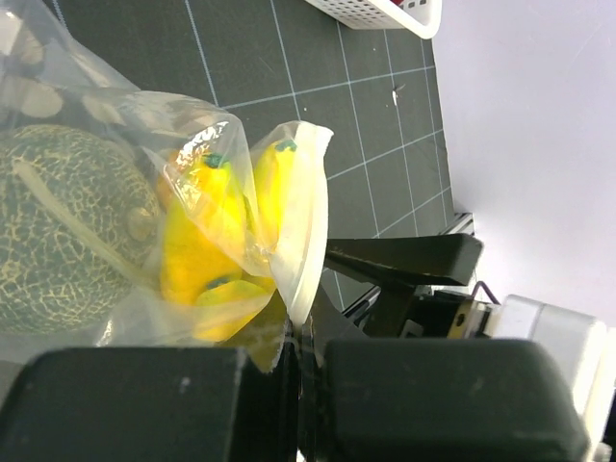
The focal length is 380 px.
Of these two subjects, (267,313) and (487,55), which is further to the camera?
(487,55)

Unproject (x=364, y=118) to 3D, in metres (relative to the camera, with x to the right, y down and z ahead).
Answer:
(0.077, -0.159, 0.525)

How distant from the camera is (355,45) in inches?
19.83

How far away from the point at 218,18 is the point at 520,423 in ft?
1.353

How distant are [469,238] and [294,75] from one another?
33.5cm

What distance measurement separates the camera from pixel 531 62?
23.58 inches

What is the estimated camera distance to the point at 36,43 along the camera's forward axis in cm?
26.2

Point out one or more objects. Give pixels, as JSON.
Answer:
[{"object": "netted melon", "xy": [58, 231]}]

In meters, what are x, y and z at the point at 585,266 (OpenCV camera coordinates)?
(0.498, 0.060, 0.673)

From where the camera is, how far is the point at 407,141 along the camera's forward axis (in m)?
0.606

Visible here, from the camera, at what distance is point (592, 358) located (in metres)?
0.095

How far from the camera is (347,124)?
501mm

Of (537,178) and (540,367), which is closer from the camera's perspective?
(540,367)

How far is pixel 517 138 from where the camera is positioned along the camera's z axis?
65.8cm

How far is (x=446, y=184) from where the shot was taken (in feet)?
2.322

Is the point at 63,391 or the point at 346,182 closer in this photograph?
the point at 63,391

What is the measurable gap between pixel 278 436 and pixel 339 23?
516mm

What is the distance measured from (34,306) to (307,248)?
15.1cm
